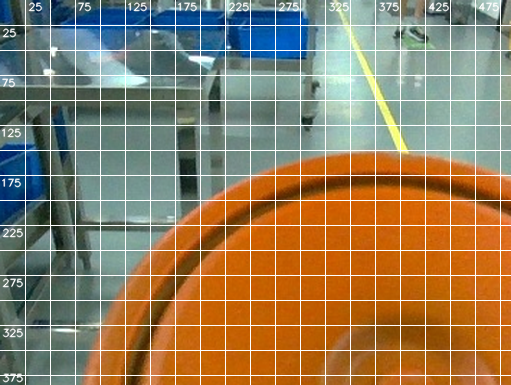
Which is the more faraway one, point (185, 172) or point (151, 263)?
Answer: point (185, 172)
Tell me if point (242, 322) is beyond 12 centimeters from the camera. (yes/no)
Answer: No
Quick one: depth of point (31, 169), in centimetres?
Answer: 190.8
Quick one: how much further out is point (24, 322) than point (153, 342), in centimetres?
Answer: 131.3
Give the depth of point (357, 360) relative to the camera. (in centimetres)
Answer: 9.3
